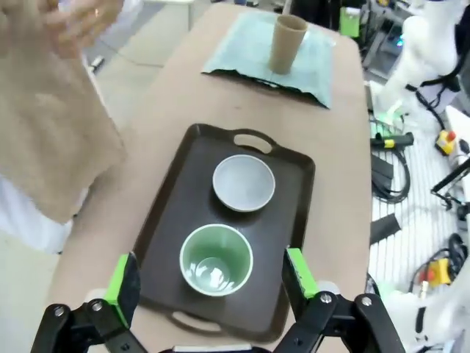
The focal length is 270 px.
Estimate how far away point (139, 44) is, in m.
2.18
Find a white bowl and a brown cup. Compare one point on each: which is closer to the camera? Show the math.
White bowl: pixel (244, 182), depth ~ 52.5 cm
Brown cup: pixel (288, 42), depth ~ 59.6 cm
Depths: 52.5 < 59.6
Closer to the camera: white bowl
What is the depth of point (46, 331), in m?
0.07
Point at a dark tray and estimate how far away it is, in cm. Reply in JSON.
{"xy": [176, 212], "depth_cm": 50.0}
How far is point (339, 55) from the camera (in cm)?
81.8
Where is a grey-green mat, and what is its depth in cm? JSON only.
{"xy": [257, 44], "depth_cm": 77.1}
